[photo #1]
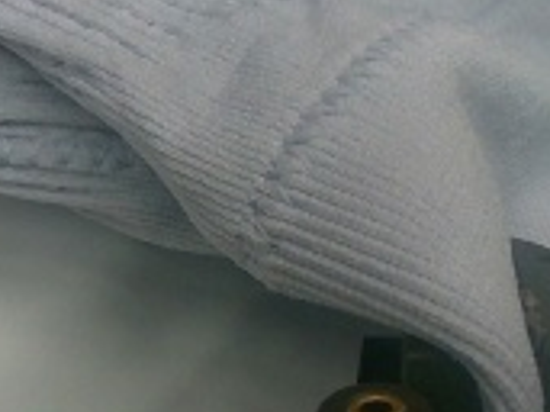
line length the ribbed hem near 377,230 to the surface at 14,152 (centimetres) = 6.3
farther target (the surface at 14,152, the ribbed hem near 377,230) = surface at 14,152
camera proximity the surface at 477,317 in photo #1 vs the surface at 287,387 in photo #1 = surface at 477,317 in photo #1
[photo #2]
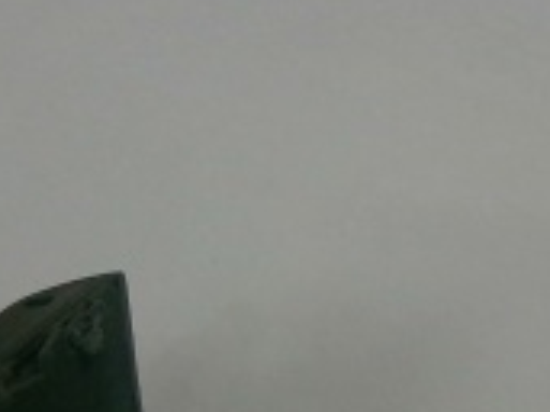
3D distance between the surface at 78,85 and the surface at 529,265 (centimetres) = 13.6
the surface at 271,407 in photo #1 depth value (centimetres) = 12.9
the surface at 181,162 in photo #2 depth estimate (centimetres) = 19.4
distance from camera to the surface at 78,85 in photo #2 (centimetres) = 21.6
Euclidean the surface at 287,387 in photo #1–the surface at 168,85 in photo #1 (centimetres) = 5.6
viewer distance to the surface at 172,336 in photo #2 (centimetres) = 15.8
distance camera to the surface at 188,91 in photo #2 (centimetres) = 21.3
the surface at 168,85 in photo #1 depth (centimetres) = 10.5
